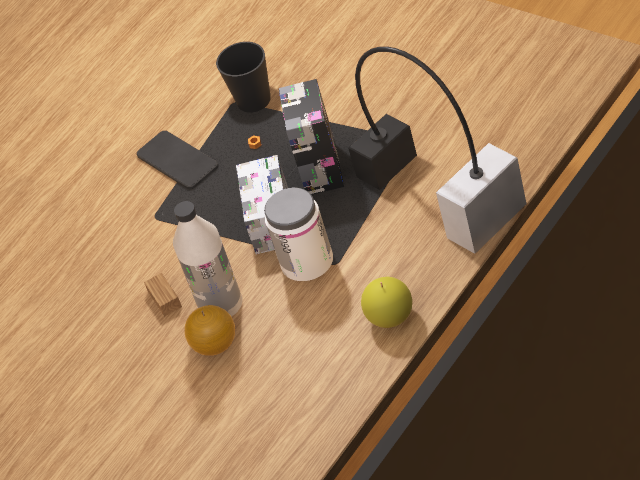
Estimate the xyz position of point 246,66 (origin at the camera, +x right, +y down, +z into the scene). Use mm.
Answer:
(-122, -288, 3284)

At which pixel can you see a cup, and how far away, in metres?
(245, 75), 3.203 metres

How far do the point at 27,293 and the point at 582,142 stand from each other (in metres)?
0.904

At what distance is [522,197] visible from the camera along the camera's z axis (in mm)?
2996

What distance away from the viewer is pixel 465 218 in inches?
114.67

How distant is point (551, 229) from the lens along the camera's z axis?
105.27 inches

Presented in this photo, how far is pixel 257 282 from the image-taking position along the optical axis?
3.026 metres

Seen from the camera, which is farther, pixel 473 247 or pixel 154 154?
pixel 154 154

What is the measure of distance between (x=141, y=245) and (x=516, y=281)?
73.8 centimetres

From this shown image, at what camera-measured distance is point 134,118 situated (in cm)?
333.2

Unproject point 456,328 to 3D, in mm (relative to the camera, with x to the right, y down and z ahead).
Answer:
(268, 174, 3890)

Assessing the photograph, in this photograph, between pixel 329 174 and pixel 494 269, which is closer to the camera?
pixel 329 174

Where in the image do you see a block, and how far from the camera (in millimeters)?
(163, 294), 3016 millimeters

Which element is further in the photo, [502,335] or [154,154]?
[154,154]

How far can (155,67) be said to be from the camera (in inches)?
134.17

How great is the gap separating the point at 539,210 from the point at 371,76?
2.885ft

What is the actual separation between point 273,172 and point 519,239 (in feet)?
3.486

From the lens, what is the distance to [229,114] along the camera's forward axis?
328.8cm

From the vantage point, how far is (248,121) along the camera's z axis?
3.267 metres
